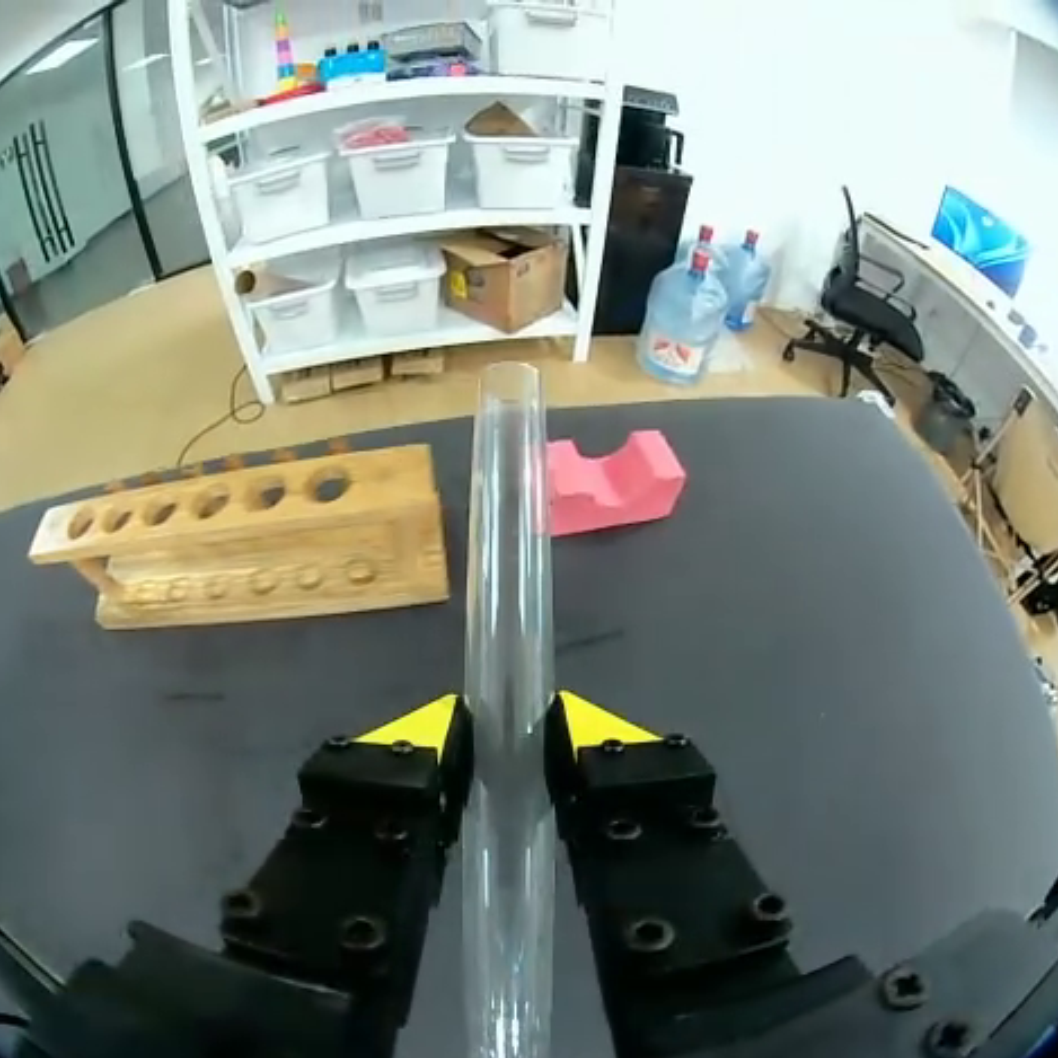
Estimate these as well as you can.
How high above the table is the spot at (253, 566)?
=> roughly 1.8 centimeters
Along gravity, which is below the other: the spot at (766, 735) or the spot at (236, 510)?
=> the spot at (766, 735)
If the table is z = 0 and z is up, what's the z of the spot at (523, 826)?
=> roughly 11.7 centimeters
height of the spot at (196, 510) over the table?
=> roughly 8.4 centimeters
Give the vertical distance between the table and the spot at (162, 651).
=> roughly 0.0 centimeters
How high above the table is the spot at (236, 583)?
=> roughly 1.6 centimeters
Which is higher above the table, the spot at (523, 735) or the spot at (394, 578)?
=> the spot at (523, 735)
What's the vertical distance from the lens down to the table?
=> roughly 23.3 centimeters
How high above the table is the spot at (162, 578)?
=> roughly 1.7 centimeters
